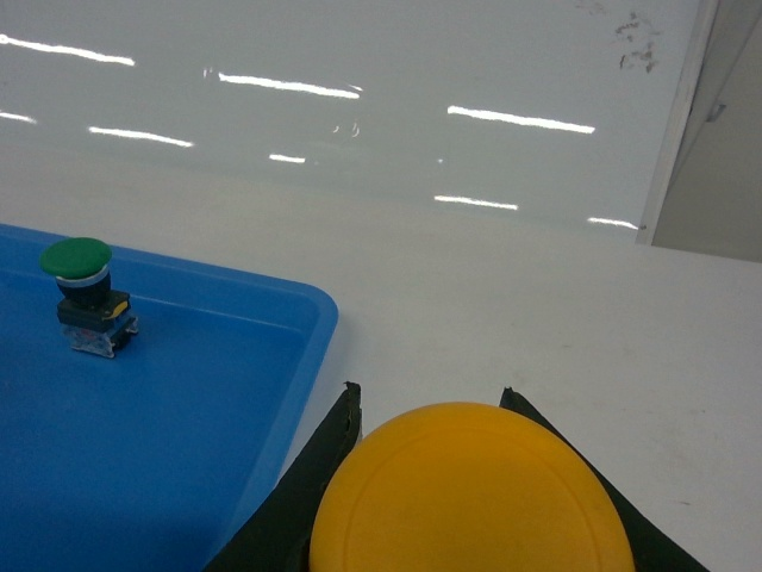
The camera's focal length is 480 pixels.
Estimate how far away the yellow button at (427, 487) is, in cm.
6.9
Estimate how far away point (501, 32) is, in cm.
52.3
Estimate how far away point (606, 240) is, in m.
0.555
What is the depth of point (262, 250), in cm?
45.2
